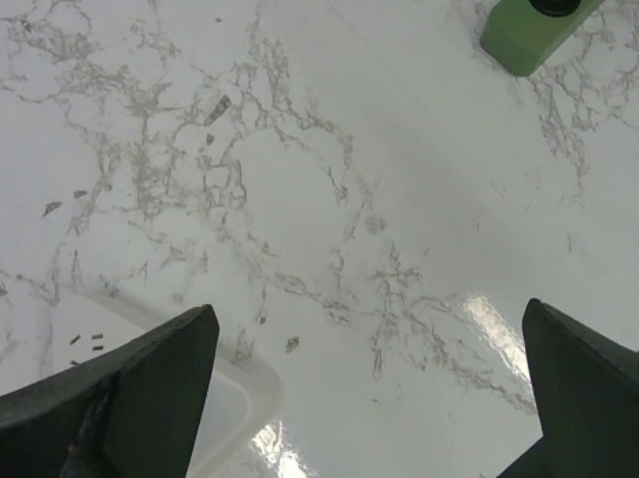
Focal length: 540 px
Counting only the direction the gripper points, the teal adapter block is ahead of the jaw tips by twenty-seven centimetres.
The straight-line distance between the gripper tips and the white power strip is twenty-two centimetres.
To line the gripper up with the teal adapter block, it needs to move eleven centimetres to the right.
